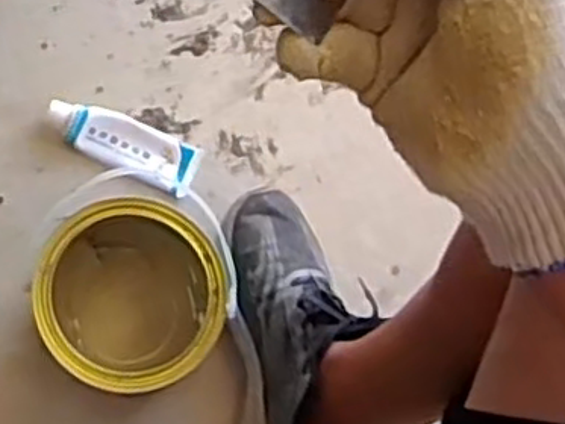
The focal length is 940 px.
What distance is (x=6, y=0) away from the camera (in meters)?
0.929

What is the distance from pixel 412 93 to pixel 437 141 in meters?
0.023

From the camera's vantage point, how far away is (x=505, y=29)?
0.320m

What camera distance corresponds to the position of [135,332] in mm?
890

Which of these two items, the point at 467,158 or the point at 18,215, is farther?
the point at 18,215

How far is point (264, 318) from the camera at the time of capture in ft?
2.731

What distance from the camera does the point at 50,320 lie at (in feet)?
2.383

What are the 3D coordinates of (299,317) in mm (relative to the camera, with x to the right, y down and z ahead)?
(12, 88, 810)

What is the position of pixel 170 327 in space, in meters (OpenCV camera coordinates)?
(-0.107, 0.110, 0.897)

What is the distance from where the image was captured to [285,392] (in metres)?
0.798

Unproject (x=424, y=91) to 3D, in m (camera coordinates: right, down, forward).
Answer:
(0.052, -0.045, 0.357)

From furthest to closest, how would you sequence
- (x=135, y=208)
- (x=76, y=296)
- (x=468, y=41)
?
(x=76, y=296) → (x=135, y=208) → (x=468, y=41)

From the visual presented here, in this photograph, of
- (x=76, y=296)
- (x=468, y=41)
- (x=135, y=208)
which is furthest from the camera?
(x=76, y=296)

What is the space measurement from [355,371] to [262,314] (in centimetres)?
11.0

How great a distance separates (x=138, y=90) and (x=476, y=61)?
2.157 ft

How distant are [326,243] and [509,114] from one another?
630 mm

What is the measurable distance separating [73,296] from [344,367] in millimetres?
272

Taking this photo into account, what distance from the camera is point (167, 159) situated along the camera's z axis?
0.925 meters

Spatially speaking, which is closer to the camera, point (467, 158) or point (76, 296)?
point (467, 158)

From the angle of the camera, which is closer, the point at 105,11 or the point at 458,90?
the point at 458,90

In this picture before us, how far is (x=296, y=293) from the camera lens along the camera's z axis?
0.819 meters

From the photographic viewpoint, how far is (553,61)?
0.322 meters

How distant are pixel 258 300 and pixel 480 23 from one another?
537 mm
